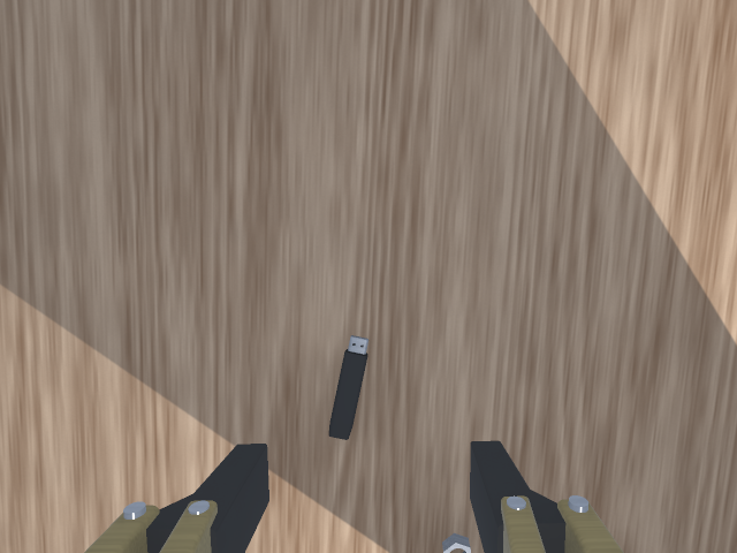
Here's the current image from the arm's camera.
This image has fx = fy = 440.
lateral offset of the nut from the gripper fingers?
right by 36 millimetres
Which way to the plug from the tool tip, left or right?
left
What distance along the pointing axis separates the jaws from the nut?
55 millimetres
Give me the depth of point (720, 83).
191 millimetres
